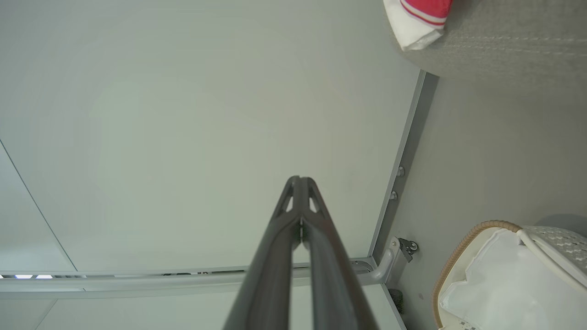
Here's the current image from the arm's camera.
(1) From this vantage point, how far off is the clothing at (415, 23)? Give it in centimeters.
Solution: The clothing at (415, 23) has a depth from the camera of 19.7cm.
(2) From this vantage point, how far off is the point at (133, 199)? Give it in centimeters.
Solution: The point at (133, 199) has a depth from the camera of 70.3cm.
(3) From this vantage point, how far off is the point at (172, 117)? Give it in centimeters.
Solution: The point at (172, 117) has a depth from the camera of 60.3cm.
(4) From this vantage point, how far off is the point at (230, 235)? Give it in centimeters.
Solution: The point at (230, 235) has a depth from the camera of 80.9cm.
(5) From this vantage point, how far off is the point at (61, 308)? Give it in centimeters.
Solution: The point at (61, 308) has a depth from the camera of 67.8cm.
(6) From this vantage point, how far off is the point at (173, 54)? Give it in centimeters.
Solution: The point at (173, 54) has a depth from the camera of 53.7cm.
